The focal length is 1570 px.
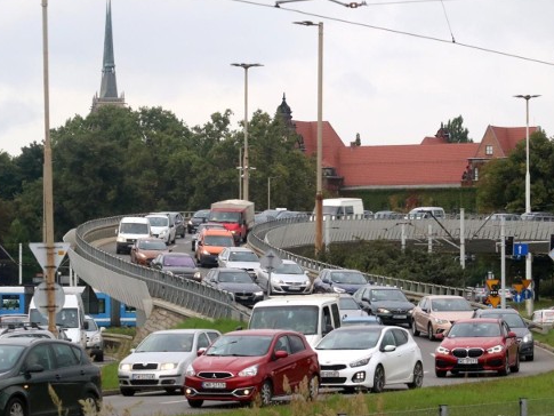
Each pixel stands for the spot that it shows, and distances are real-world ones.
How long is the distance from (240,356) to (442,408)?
32.3 feet

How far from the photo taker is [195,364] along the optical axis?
2720 centimetres

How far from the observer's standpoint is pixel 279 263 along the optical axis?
51902 mm

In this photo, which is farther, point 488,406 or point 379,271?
point 379,271

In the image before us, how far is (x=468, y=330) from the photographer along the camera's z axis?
37.0 metres

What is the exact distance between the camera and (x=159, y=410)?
24978 mm

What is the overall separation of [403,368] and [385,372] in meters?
0.76

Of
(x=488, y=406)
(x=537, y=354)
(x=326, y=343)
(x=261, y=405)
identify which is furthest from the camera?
(x=537, y=354)

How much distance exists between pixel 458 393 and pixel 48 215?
15566 millimetres

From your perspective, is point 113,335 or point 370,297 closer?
point 370,297

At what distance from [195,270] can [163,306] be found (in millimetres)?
7043

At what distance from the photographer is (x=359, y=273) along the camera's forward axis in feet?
204

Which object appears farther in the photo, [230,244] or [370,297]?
[230,244]

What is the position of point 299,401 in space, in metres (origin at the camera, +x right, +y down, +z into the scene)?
(0.26, 2.22, 18.01)

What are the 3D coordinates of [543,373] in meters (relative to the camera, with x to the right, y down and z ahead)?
(5.93, 3.68, 34.96)

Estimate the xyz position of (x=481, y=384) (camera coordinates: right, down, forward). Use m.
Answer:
(3.87, 3.34, 29.68)

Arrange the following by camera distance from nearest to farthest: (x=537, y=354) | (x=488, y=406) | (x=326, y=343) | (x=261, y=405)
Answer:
1. (x=488, y=406)
2. (x=261, y=405)
3. (x=326, y=343)
4. (x=537, y=354)

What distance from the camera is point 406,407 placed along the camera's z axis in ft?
77.1

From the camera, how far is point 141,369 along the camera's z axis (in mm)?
31541

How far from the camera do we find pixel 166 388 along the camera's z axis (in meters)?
32.0

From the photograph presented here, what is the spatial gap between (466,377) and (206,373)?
10.3m

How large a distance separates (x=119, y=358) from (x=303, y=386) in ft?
105

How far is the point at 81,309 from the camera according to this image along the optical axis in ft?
174
